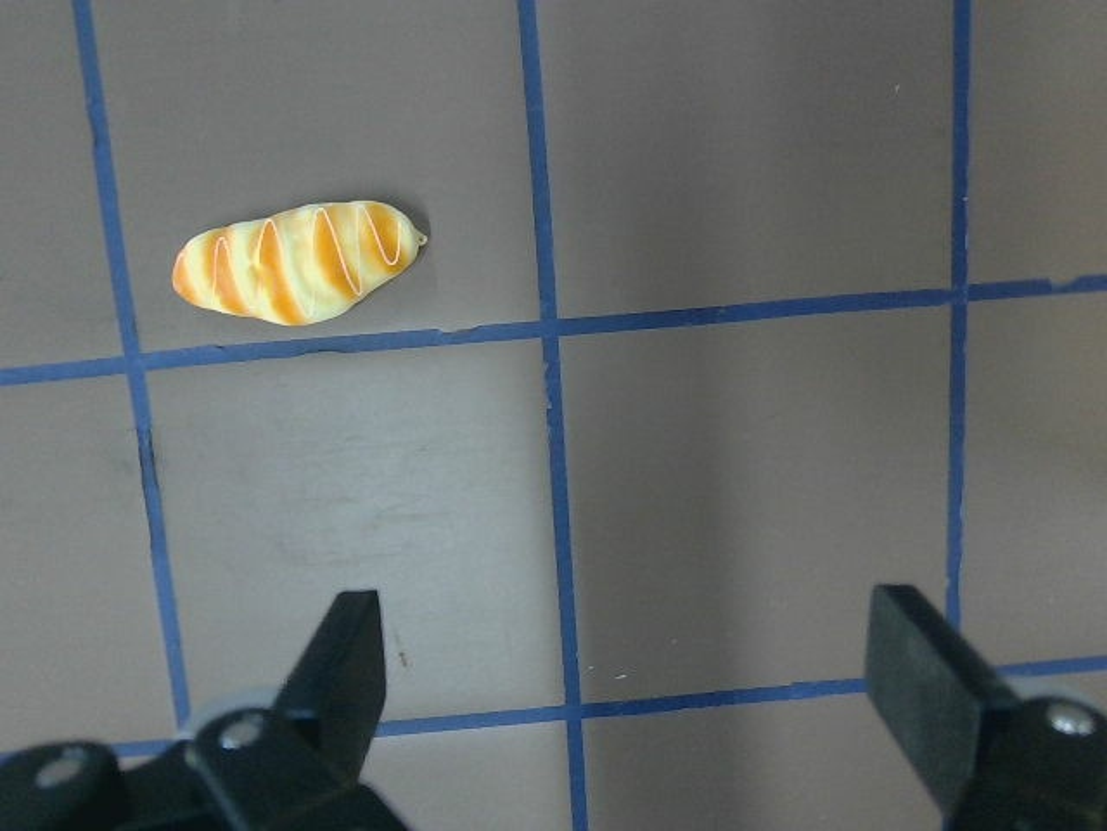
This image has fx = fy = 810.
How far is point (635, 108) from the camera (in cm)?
44.9
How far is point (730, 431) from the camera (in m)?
0.48
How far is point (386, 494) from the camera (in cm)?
48.1
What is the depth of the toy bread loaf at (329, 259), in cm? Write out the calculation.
Real span ≈ 13.6 cm
Edge pixels: (180, 297), (423, 236)
Apparent span = √((423 - 180)² + (297 - 236)²) = 251 px
Depth = focal length × real span / apparent span = 810 × 13.6 / 251 = 43.9 cm
